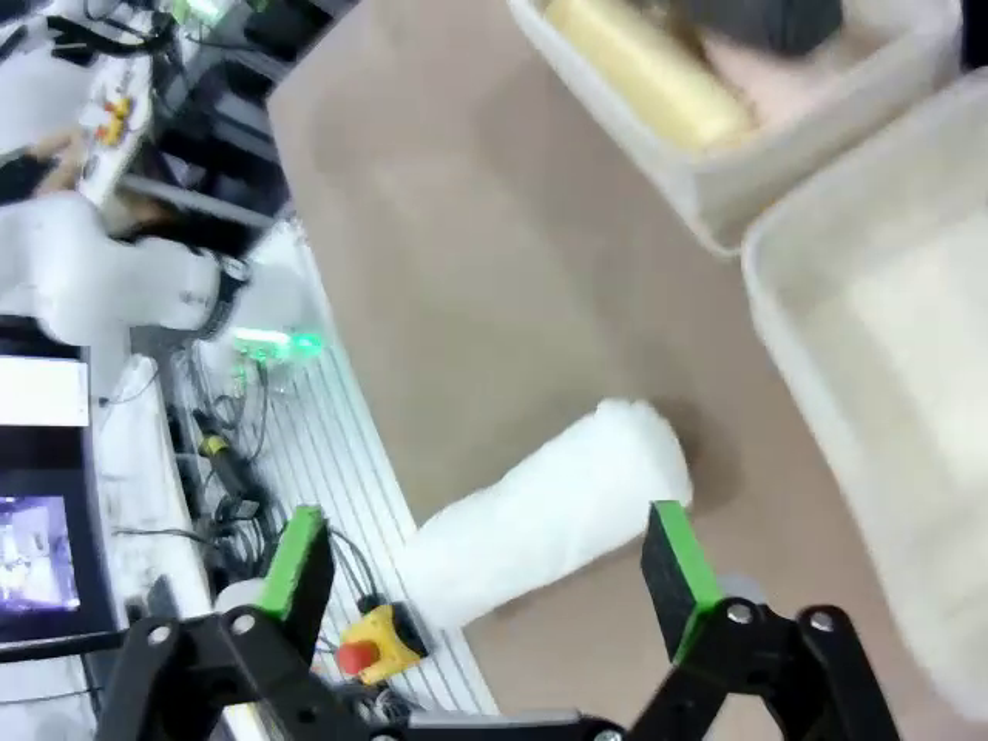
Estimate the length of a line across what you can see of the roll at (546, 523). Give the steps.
Physical size ≈ 7.6 cm
Edge pixels: (512, 469), (576, 569)
Size in the image = √((576 - 512)² + (569 - 469)²) = 119 px
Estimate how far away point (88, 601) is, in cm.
75.4
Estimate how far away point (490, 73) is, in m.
0.487
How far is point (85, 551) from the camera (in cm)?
78.3
